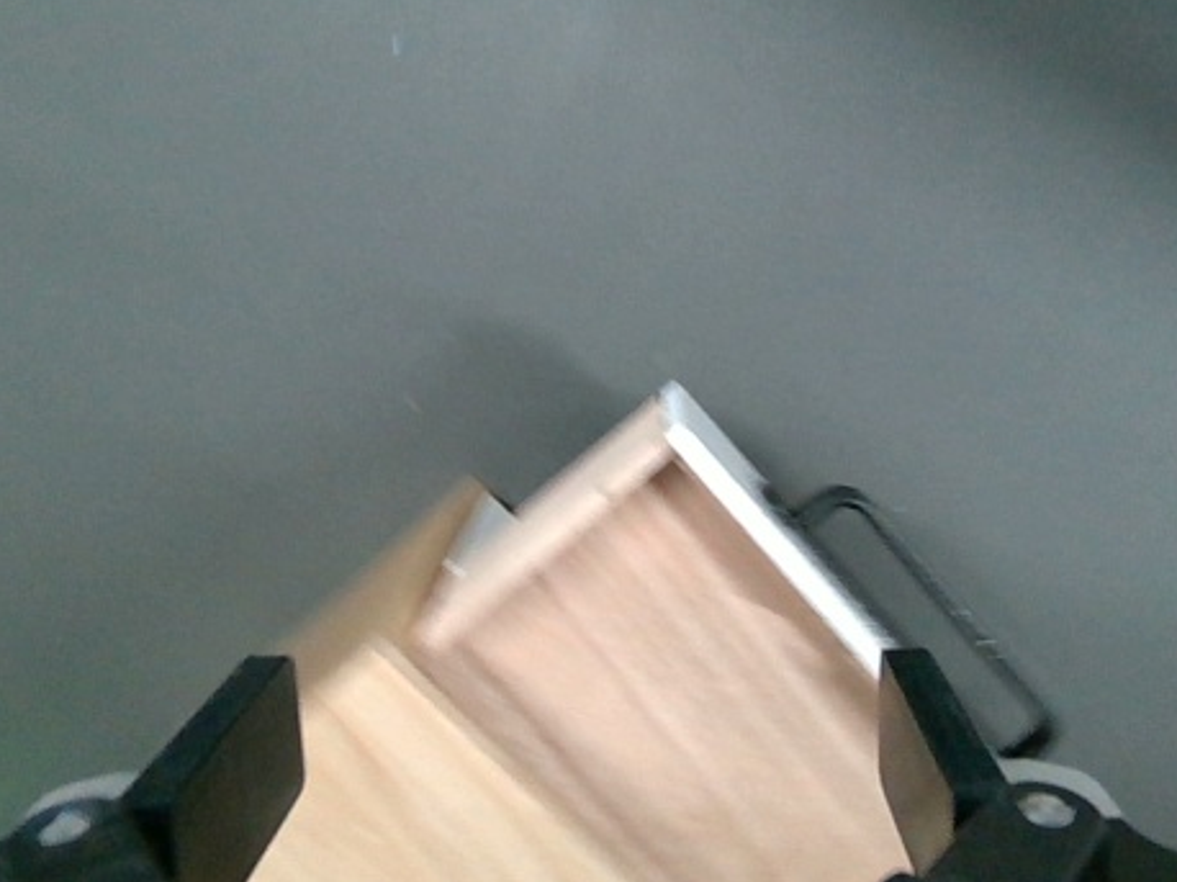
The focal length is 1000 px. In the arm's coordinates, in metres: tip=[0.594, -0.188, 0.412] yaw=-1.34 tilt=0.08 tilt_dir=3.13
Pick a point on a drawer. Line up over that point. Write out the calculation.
Drawer: pixel (674, 667)
Spot straight below the gripper: (652, 327)
Offset right in the image ≈ 0.011 m
Offset up in the image ≈ -0.147 m
Image right, in the arm's axes = (cos(yaw), sin(yaw)) = (cos(-1.34), sin(-1.34)) = (0.229, -0.973)
Image up, in the arm's axes = (-sin(yaw), cos(yaw)) = (0.973, 0.229)
Move = offset right × image right + offset up × image up = 0.011 × (0.229, -0.973) + (-0.147) × (0.973, 0.229) = (-0.141, -0.044) m
New position = tip + move = (0.594, -0.188) + (-0.141, -0.044) = (0.453, -0.232) m
Distance to move = √((-0.141)² + (-0.044)²) = 0.148 m
Lined up before the move (within 0.02 m)? 0.148 ≥ 0.02, so no
